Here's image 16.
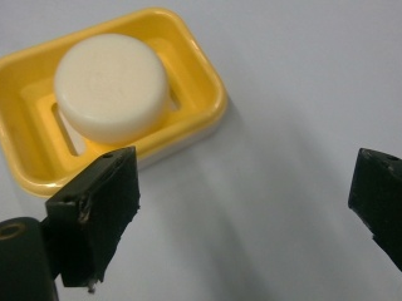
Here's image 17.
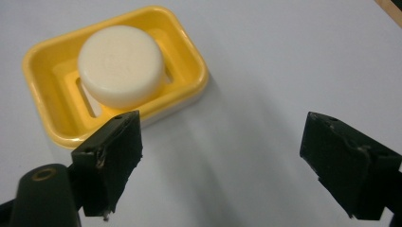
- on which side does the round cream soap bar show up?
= left
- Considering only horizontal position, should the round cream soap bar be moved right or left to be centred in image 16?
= right
